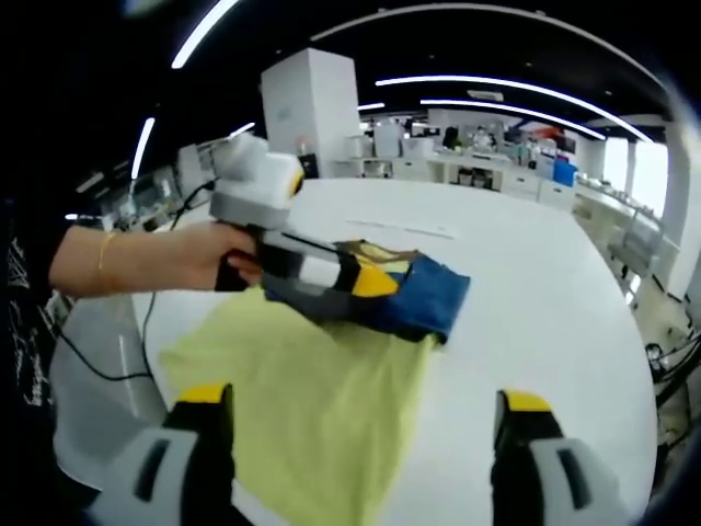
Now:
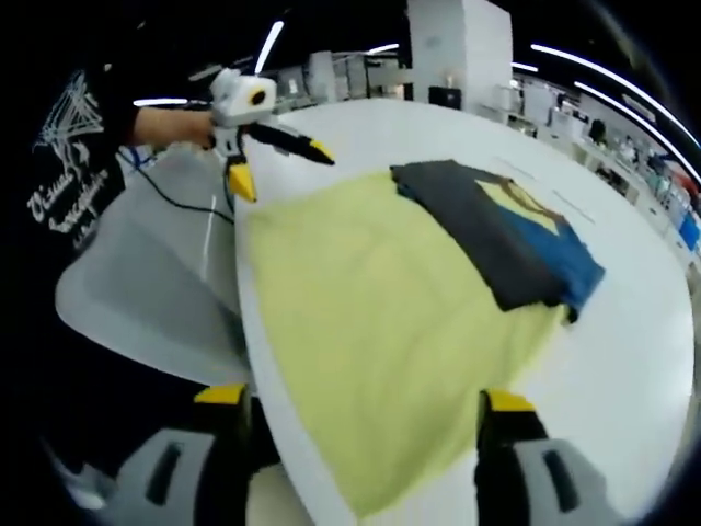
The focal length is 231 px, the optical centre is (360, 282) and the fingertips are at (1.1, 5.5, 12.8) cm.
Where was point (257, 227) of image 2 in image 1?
[171, 363]
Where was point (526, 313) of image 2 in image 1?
[396, 359]
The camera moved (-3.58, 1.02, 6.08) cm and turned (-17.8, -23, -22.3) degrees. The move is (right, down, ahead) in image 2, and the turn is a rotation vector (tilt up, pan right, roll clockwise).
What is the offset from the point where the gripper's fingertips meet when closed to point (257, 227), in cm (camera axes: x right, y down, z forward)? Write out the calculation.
In image 1: (171, 363)
Lens distortion: too large to triangulate
Estimated depth ≈ 29.7 cm
Right of the camera ≈ -14.5 cm
Down from the camera ≈ -7.8 cm
Offset = (right, down, depth) - fingertips = (-14.5, -7.8, 29.7) - (1.1, 5.5, 12.8) = (-15.6, -13.3, 16.9) cm
Is that point where the fingertips would close? no
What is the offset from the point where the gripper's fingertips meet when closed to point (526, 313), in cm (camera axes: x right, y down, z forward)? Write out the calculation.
In image 1: (396, 359)
Lens distortion: too large to triangulate
Estimated depth ≈ 16.4 cm
Right of the camera ≈ 14.6 cm
Down from the camera ≈ 2.8 cm
Offset = (right, down, depth) - fingertips = (14.6, 2.8, 16.4) - (1.1, 5.5, 12.8) = (13.5, -2.7, 3.6) cm
Is that point where the fingertips would close? no
